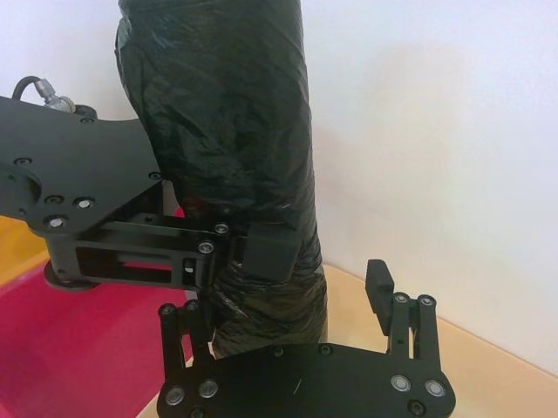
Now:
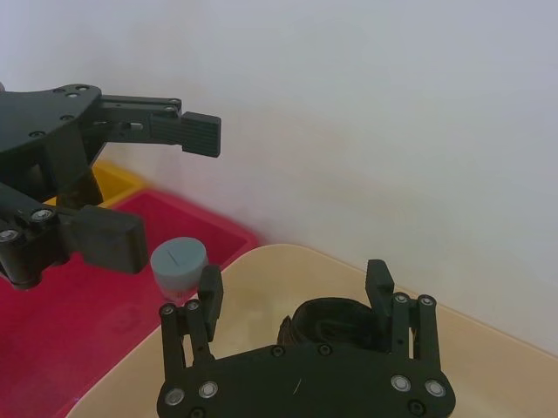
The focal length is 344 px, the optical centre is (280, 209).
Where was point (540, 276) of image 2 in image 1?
out of view
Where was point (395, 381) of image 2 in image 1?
on the gripper
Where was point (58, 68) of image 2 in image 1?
[76, 61]
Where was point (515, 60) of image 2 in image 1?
out of view
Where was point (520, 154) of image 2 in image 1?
out of view
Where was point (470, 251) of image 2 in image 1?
[509, 286]
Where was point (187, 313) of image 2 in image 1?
on the gripper
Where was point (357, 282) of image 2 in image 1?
hidden
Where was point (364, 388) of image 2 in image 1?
on the gripper
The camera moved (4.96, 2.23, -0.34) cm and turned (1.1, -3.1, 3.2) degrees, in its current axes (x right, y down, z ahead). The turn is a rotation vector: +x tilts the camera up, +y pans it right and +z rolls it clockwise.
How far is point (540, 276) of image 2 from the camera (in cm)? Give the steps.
In image 1: out of view, so can't triangulate
Depth by eye ~ 22.3 cm
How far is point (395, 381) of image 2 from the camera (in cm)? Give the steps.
In image 1: it moves with the camera, so can't triangulate
Depth by eye ~ 10.0 cm
